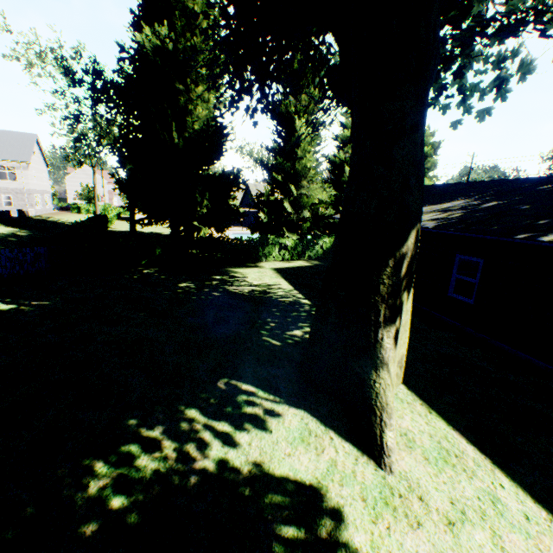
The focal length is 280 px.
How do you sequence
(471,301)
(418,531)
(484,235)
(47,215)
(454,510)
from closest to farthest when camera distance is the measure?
(418,531) → (454,510) → (484,235) → (471,301) → (47,215)

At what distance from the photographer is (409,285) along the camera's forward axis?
5582 mm

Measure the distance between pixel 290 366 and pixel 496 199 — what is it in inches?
409

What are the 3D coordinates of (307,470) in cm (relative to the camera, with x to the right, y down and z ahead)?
(49, 310, 441)

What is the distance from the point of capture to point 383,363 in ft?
16.8

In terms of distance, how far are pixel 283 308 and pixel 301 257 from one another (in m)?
10.8

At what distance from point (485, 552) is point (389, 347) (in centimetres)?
276

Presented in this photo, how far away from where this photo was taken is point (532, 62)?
9.61 metres

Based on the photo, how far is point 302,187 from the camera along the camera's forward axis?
22.3m

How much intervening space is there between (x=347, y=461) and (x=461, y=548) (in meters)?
1.64

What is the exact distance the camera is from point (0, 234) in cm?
2236

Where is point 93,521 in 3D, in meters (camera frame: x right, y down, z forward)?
(-2.36, 3.16, 3.57)

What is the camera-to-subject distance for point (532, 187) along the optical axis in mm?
10805

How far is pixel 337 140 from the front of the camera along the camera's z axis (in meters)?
23.5

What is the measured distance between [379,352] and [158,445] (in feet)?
13.8

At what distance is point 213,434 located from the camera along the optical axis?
501 centimetres

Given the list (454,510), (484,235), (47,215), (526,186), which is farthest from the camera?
(47,215)

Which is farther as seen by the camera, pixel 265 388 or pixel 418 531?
pixel 265 388

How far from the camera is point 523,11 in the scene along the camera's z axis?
8297 mm

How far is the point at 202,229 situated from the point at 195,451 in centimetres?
1967

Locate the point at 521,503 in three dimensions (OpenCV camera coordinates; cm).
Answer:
(362, 335, 408)

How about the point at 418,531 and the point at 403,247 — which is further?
the point at 403,247

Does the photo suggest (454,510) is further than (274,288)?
No
